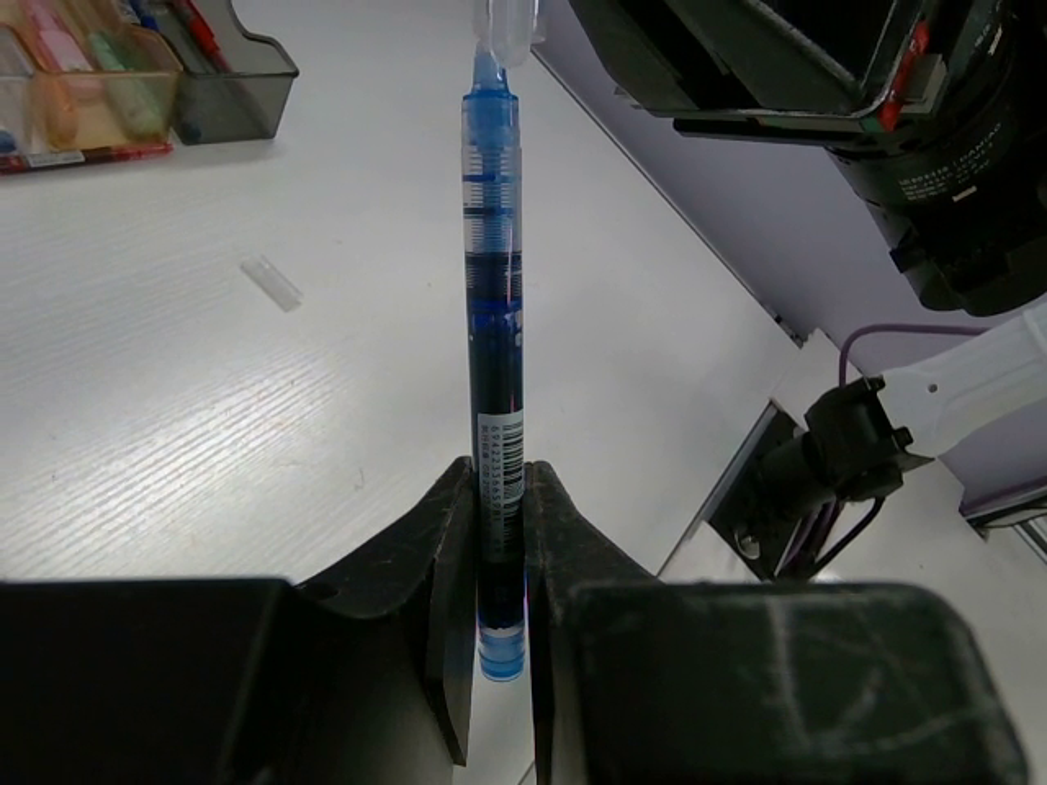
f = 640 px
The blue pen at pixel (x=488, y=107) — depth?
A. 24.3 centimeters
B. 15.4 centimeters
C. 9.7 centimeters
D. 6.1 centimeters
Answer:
C
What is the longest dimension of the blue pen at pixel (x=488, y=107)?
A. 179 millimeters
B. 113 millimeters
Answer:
B
